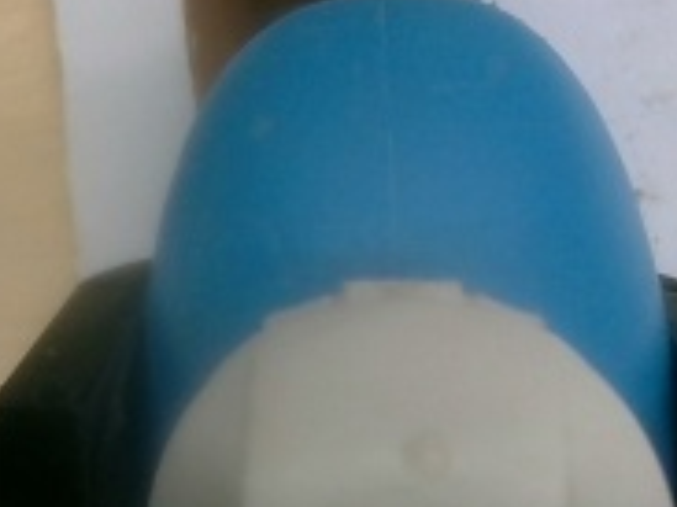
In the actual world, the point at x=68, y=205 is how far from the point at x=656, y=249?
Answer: 32.8 cm
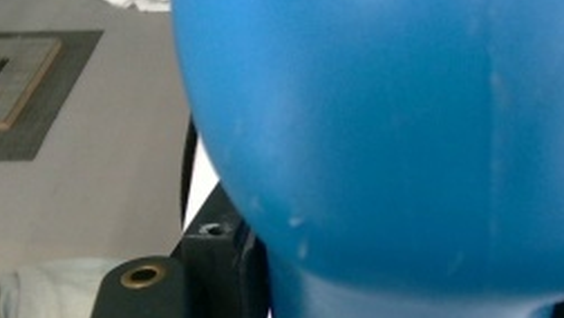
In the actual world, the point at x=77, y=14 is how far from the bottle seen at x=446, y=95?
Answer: 199.6 cm
